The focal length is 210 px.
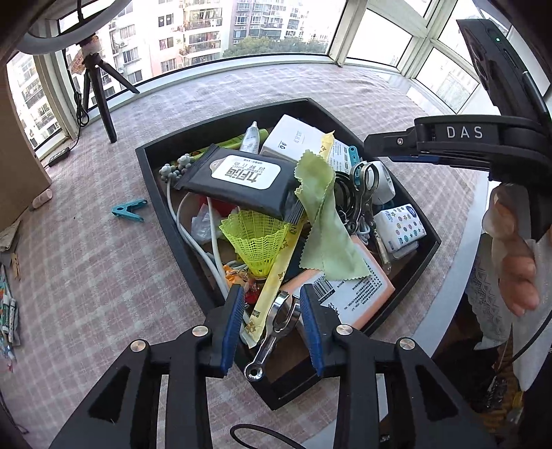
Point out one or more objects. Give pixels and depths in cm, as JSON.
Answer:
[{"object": "metal clip", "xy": [276, 325], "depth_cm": 17.9}, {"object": "teal clothespin", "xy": [126, 209], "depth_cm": 25.1}, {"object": "green cloth", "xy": [324, 221], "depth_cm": 21.9}, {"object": "black tray", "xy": [172, 225], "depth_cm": 21.3}, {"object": "black wipes pack", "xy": [241, 182], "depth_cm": 22.2}]

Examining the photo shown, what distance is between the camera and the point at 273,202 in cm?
20.5

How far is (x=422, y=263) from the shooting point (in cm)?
24.9

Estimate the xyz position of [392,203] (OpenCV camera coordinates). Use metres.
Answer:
(0.195, -0.046, 0.308)

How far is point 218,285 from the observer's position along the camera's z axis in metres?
0.219

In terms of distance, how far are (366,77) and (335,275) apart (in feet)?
2.849

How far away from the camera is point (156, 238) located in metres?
0.256

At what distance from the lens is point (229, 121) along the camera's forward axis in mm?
311

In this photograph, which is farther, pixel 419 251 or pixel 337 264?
pixel 419 251

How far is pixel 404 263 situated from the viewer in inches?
11.26

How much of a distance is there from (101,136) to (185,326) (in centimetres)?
43.9

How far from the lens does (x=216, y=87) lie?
431mm

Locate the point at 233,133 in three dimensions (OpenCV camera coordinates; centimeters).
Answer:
(-6.7, -16.5, 33.0)

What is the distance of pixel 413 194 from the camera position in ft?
1.302

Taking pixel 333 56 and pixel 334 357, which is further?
pixel 333 56

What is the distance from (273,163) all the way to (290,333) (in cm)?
19.6

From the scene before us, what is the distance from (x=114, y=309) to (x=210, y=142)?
0.945ft

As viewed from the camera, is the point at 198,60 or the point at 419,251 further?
the point at 198,60
